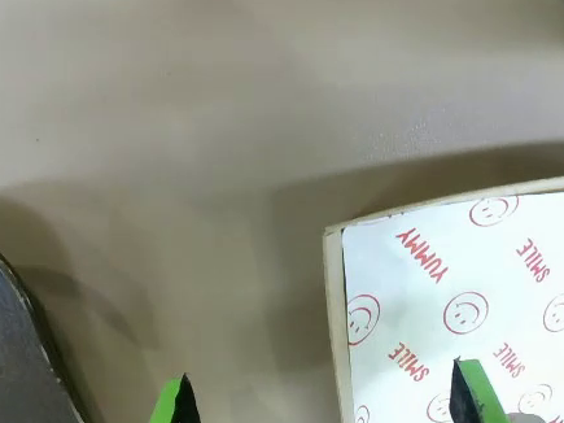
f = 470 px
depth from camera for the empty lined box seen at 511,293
Roughly 15.9 cm

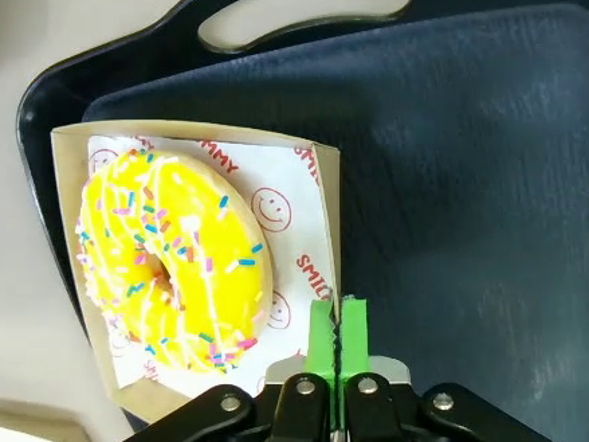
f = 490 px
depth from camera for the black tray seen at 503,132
Roughly 18.6 cm

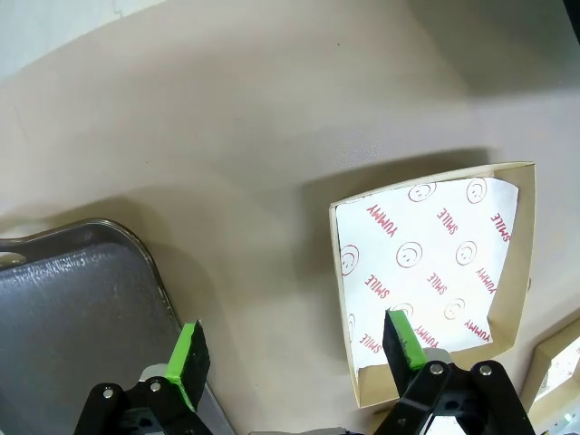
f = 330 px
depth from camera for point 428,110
Roughly 16.9 cm

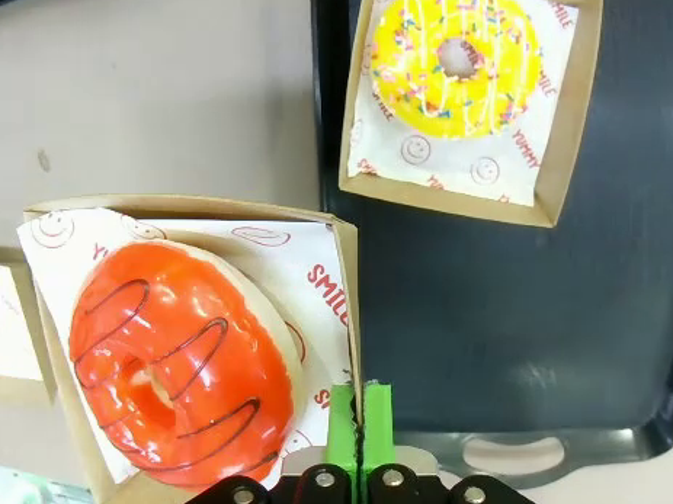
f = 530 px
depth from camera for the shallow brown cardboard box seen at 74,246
Roughly 16.1 cm

